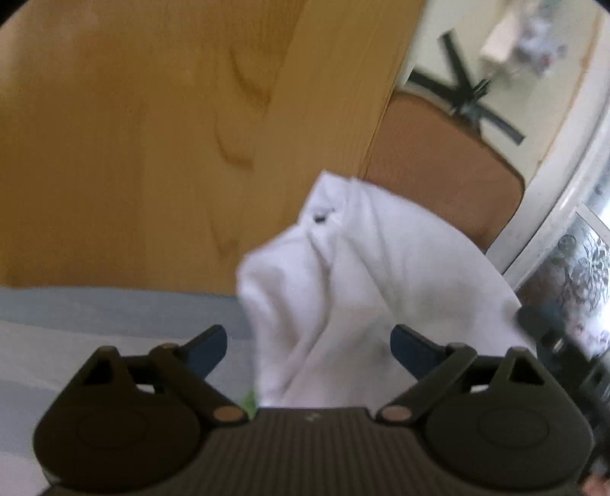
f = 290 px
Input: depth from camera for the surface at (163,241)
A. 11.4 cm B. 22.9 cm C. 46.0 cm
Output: B
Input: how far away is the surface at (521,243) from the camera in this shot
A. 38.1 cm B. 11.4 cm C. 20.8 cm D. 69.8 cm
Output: A
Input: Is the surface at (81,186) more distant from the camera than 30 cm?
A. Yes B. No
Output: B
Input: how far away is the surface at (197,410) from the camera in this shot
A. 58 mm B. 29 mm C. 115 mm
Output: A
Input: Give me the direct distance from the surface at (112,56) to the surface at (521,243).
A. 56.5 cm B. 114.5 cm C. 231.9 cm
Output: A
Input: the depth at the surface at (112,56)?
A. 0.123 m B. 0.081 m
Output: A
